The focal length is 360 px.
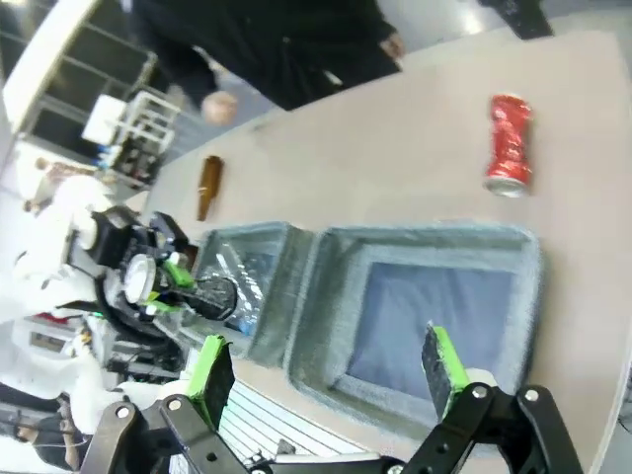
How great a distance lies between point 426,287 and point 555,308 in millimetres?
161

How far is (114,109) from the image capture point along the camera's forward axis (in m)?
4.588

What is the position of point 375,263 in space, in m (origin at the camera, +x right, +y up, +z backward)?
(0.081, -0.026, -0.485)

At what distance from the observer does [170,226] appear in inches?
15.81

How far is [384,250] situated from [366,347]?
0.132 meters

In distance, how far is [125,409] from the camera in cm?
8.6

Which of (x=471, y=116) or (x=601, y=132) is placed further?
(x=471, y=116)

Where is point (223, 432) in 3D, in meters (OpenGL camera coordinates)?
(-0.253, -0.513, -0.861)

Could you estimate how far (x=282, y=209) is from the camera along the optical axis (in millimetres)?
706

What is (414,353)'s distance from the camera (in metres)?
0.411

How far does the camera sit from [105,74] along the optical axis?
4839mm

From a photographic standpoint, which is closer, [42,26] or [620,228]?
[620,228]

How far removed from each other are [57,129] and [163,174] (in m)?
2.318

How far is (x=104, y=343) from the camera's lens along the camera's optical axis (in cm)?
205.5

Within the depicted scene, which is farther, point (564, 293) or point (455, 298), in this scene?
point (455, 298)

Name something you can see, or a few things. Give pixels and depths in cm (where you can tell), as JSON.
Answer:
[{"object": "red can", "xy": [509, 143], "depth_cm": 35.5}, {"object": "basket", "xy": [425, 242]}]

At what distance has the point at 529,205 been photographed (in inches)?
14.18

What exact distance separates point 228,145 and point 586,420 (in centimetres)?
103.1
